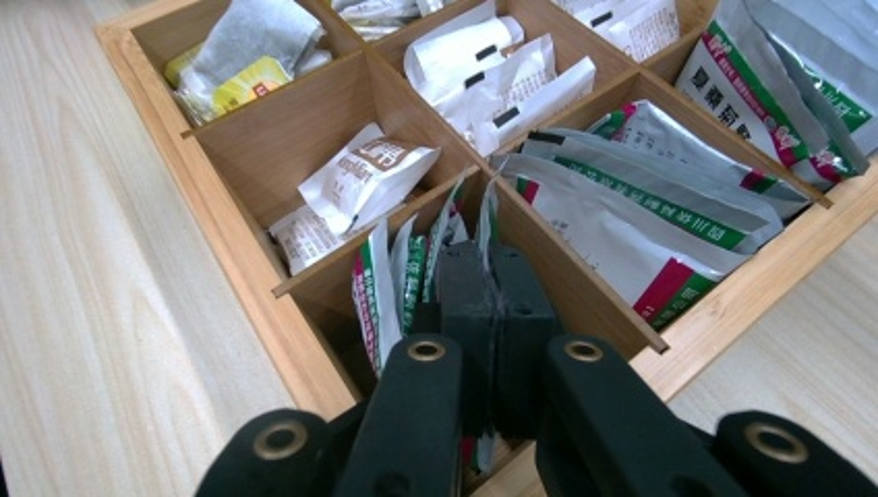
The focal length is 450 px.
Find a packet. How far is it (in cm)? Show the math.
Position in the image: (367, 179)
Endpoints: (323, 218), (406, 143)
Apparent size = sqrt((406 - 323)**2 + (218 - 143)**2) = 112 px
Physical size ~ 4.2 cm
Distance from the camera = focal length * physical size / apparent size = 450 * 4.2 / 112 = 16.9 cm
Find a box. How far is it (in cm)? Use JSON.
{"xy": [243, 160], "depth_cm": 16.9}
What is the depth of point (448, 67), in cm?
17.9
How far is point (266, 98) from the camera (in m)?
0.156
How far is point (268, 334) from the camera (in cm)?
11.5
